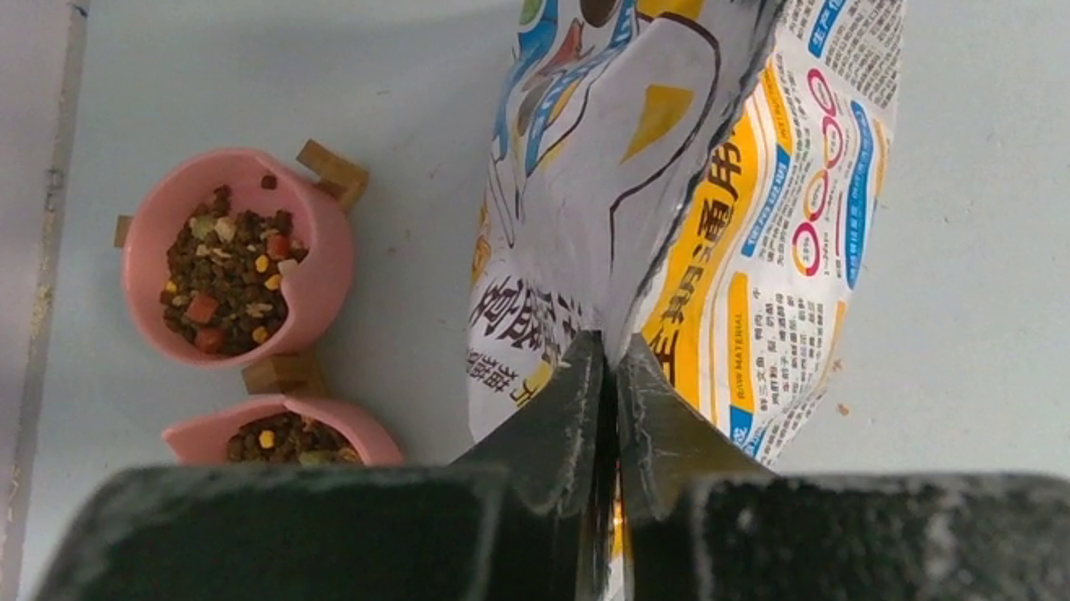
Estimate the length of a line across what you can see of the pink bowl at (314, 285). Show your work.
Actual size ≈ 13.5 cm
Edge pixels: (124, 283), (348, 227)
Apparent size = √((348 − 124)² + (283 − 227)²) = 231 px
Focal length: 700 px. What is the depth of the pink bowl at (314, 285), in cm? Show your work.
Distance from the camera = focal length × actual size / apparent size = 700 × 13.5 / 231 = 40.9 cm
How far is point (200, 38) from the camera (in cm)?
49.1
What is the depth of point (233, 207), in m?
0.43
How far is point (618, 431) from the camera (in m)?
0.09
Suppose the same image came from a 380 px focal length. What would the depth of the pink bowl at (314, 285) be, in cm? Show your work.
Distance from the camera = focal length × actual size / apparent size = 380 × 13.5 / 231 = 22.2 cm
